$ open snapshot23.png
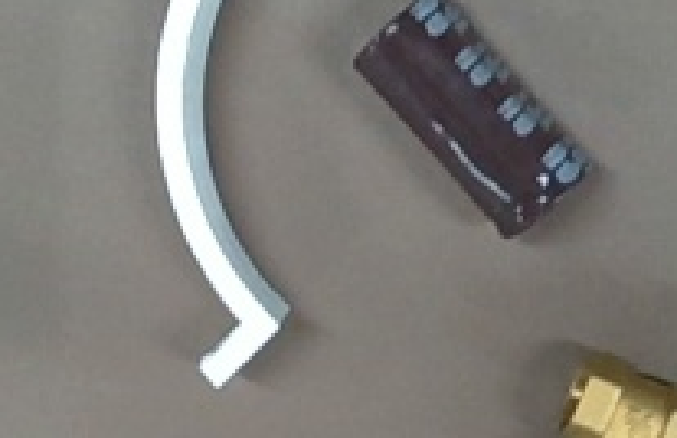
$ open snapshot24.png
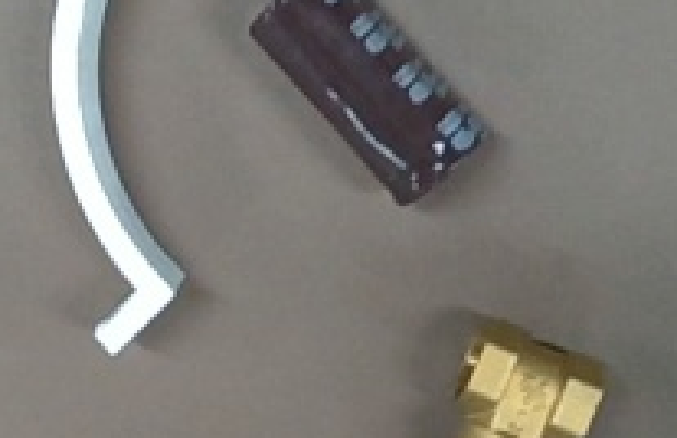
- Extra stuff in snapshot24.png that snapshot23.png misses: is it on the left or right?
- right
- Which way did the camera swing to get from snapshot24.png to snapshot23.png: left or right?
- left
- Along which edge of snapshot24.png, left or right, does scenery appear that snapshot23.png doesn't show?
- right
